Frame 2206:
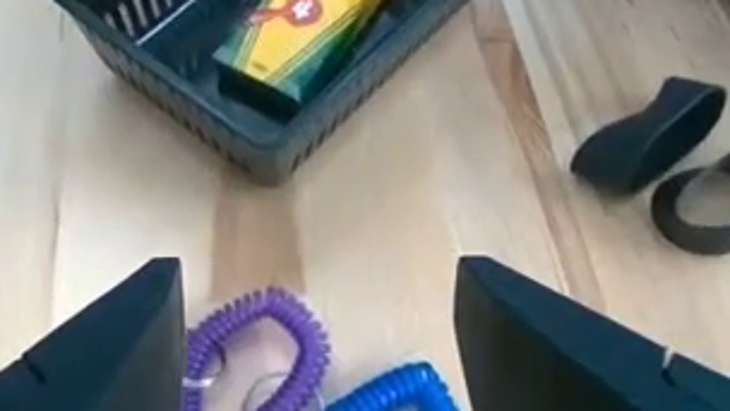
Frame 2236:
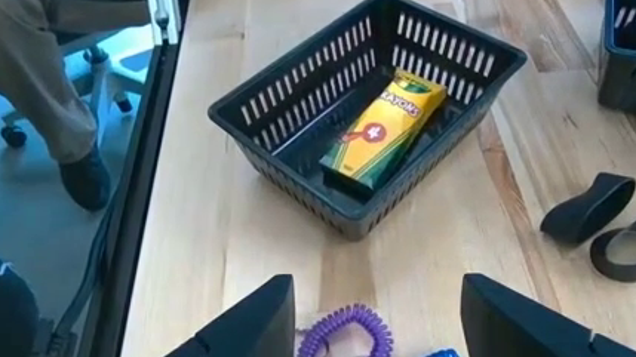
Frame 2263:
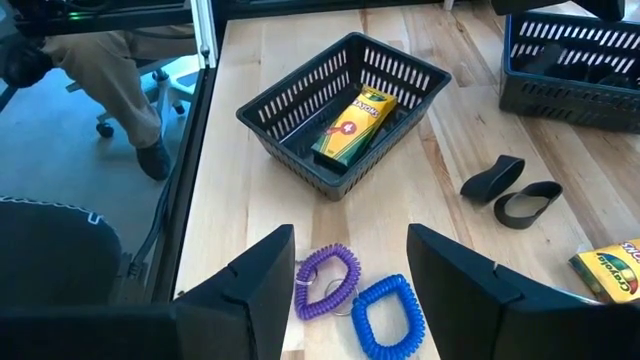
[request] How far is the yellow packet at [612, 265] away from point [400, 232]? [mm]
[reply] 142
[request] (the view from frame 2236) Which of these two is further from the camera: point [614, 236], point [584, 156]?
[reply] point [584, 156]
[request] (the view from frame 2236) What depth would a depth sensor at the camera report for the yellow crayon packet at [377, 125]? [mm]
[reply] 303
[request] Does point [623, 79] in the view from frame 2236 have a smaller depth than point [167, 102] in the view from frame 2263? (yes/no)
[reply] Yes
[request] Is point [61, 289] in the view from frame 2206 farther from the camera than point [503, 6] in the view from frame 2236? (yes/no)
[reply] No
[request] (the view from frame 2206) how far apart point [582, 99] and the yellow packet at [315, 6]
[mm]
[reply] 106
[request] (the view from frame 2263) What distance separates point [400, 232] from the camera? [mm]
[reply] 257
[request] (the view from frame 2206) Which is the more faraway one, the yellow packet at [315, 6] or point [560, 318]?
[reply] yellow packet at [315, 6]
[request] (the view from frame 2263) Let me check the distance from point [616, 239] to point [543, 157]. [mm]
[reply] 85
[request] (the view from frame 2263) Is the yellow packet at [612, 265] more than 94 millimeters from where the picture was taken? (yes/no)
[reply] Yes
